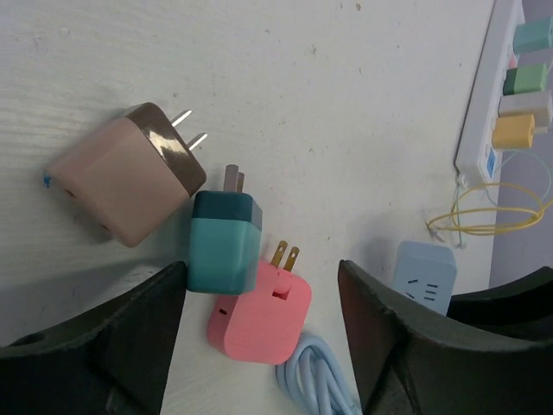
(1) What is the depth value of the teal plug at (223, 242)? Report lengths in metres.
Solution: 0.145 m
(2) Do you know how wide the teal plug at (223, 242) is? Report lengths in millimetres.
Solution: 33 mm
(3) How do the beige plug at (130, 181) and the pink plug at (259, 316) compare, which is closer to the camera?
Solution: the beige plug
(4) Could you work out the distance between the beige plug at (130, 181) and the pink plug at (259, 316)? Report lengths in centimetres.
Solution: 10.7 cm
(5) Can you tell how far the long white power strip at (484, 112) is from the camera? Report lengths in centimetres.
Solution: 44.9 cm
